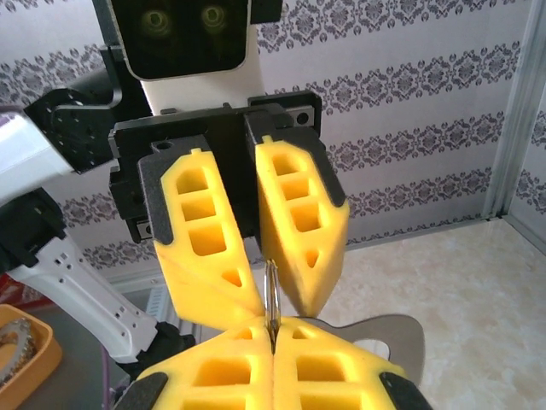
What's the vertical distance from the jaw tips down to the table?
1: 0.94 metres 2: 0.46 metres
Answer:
2
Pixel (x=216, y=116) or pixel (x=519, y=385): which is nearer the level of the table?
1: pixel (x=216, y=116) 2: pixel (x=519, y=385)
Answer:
2
